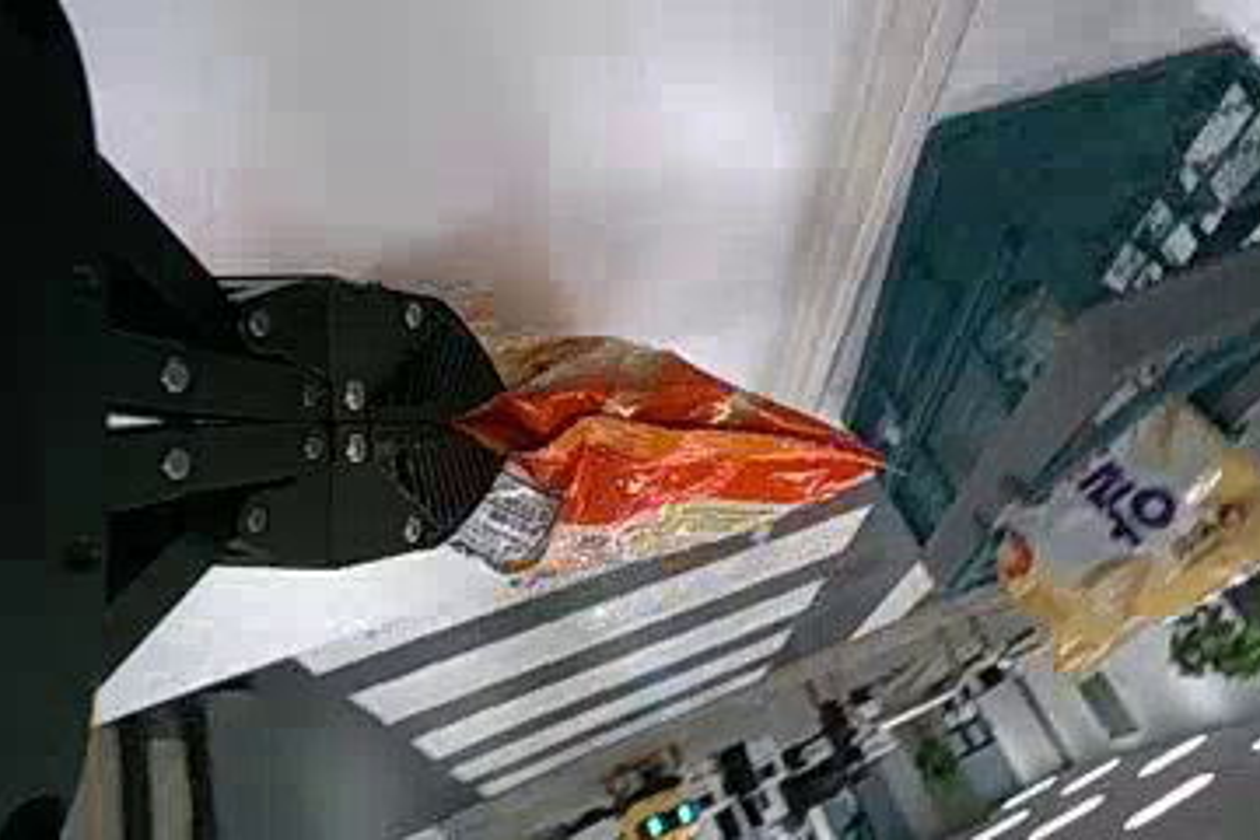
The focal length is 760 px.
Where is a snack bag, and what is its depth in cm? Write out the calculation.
Position in the image: (1167, 519)
Opposite edges: (1023, 612), (1247, 462)
Apparent size = sqrt((1247 - 1023)^2 + (612 - 462)^2) = 270 px
Physical size ≈ 16.8 cm
Depth = focal length * physical size / apparent size = 760 * 16.8 / 270 = 47.3 cm
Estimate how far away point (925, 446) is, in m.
0.499
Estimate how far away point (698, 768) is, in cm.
836.7
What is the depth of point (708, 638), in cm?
431.4
